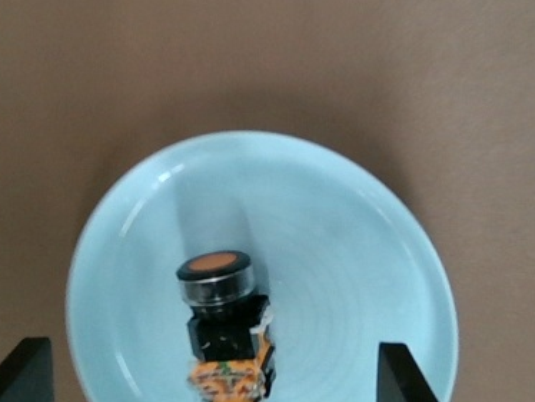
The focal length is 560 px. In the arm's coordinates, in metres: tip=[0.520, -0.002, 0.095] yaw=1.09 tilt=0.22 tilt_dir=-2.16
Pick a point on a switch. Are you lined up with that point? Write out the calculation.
Switch: at (222, 332)
Where the gripper would land: (278, 261)
Gap right in the picture ≈ -0.018 m
Gap up in the picture ≈ -0.023 m
Picture right, in the arm's axes = (cos(yaw), sin(yaw)) = (cos(1.09), sin(1.09)) = (0.462, 0.887)
Picture up, in the arm's axes = (-sin(yaw), cos(yaw)) = (-0.887, 0.462)
Move = gap right · picture right + gap up · picture up = -0.018 · (0.462, 0.887) + (-0.023) · (-0.887, 0.462) = (0.012, -0.027) m
Target = tip + move = (0.520, -0.002) + (0.012, -0.027) = (0.532, -0.029) m
Length of the move = √(0.012² + (-0.027)²) = 0.030 m
Lined up (within 0.02 m)? 0.030 ≥ 0.02, so no
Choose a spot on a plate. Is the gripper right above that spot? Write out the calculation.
Plate: at (362, 253)
Where the gripper would land: (278, 261)
Gap right in the picture ≈ 0.039 m
Gap up in the picture ≈ 0.006 m
Picture right, in the arm's axes = (cos(yaw), sin(yaw)) = (cos(1.09), sin(1.09)) = (0.462, 0.887)
Picture up, in the arm's axes = (-sin(yaw), cos(yaw)) = (-0.887, 0.462)
Move = gap right · picture right + gap up · picture up = 0.039 · (0.462, 0.887) + 0.006 · (-0.887, 0.462) = (0.013, 0.037) m
Target = tip + move = (0.520, -0.002) + (0.013, 0.037) = (0.533, 0.035) m
Length of the move = √(0.013² + 0.037²) = 0.039 m
Lined up (within 0.02 m)? 0.039 ≥ 0.02, so no
